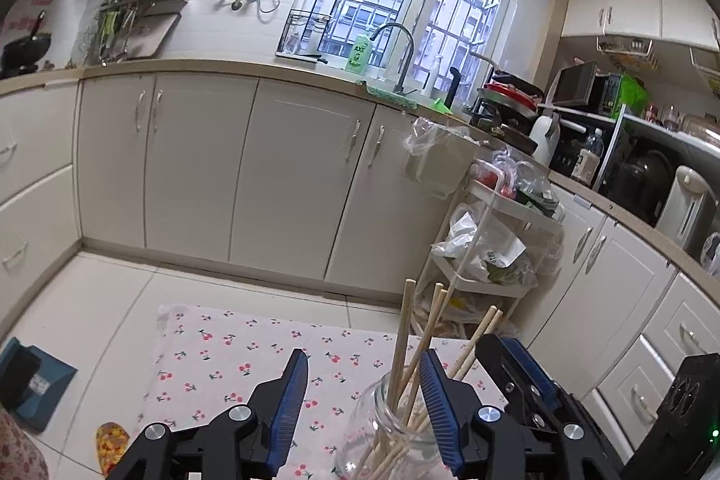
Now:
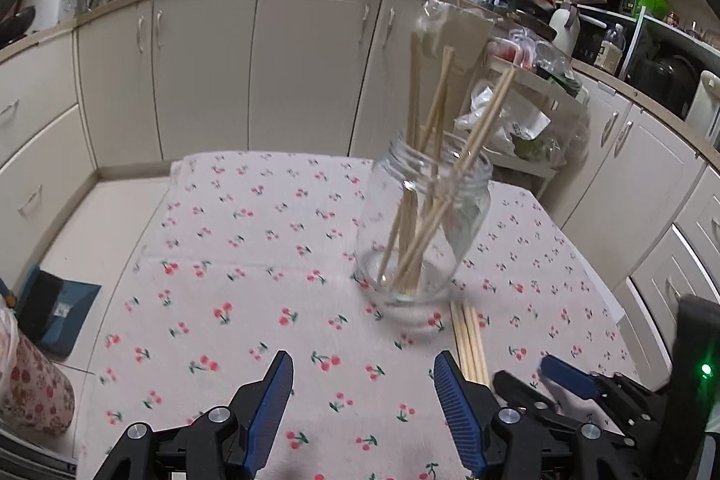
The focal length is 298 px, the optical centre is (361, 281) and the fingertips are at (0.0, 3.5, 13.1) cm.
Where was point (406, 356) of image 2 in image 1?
out of view
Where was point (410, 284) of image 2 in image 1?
out of view
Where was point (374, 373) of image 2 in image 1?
out of view
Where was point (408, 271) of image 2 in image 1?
out of view
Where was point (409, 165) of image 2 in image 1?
[386, 417]
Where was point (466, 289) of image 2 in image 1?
[429, 475]
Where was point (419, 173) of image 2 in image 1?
[393, 426]
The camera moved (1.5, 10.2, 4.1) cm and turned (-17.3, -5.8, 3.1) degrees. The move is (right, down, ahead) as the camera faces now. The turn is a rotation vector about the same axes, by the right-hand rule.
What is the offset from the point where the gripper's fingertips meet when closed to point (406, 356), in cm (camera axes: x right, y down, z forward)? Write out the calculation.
Same point in image 1: out of view, so can't triangulate
Estimated depth: about 20.0 cm
Right of the camera: about 3.1 cm
Down from the camera: about 5.2 cm
From the fingertips = (right, down, depth) - fingertips = (3.1, 5.2, 20.0) - (0.0, 3.5, 13.1) = (3.1, 1.7, 6.9) cm
Is that point where the fingertips would close? no
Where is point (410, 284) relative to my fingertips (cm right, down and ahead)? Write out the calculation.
Same point in image 1: out of view, so can't triangulate
Estimated depth: about 21.3 cm
Right of the camera = (x - centre x) * depth / focal length = (410 - 361) * 21.3 / 298 = 3.5 cm
Down from the camera = (y - centre y) * depth / focal length = (284 - 281) * 21.3 / 298 = 0.2 cm
From the fingertips = (right, down, depth) - fingertips = (3.5, 0.2, 21.3) - (0.0, 3.5, 13.1) = (3.5, -3.3, 8.2) cm
Is that point where the fingertips would close? no
